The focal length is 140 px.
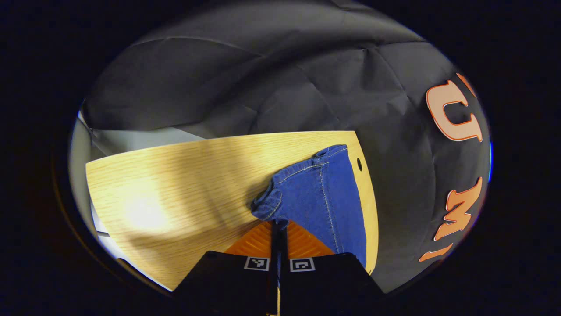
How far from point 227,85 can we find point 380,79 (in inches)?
24.93

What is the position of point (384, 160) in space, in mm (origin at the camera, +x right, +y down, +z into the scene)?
(469, -4, 507)

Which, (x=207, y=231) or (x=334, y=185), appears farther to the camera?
(x=334, y=185)

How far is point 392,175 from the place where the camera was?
48.5 cm

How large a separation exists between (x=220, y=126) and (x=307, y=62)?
0.616m

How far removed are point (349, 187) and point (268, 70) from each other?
0.544m

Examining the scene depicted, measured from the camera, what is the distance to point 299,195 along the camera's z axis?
185 millimetres

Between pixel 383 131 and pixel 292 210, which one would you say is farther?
pixel 383 131

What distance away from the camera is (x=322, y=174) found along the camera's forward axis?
23.7 cm

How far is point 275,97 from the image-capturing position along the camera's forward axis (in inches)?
22.78

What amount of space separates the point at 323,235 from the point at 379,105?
1.960ft

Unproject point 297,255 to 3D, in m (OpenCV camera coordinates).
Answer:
(0.012, 0.073, 0.075)

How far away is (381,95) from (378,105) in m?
0.056

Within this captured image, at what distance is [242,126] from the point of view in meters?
0.753

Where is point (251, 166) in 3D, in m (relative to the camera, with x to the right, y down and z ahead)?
(-0.033, 0.006, 0.156)

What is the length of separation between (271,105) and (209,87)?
0.300 metres

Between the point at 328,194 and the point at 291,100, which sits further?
the point at 291,100

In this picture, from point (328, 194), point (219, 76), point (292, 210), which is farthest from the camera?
point (219, 76)

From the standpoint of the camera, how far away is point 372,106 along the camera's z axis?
46.8cm

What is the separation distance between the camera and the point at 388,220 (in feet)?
1.720

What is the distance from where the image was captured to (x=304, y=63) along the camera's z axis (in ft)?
1.400

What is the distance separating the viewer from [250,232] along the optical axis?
0.106 m

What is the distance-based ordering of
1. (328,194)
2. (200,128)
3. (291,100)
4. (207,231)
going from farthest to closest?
(200,128) > (291,100) > (328,194) > (207,231)
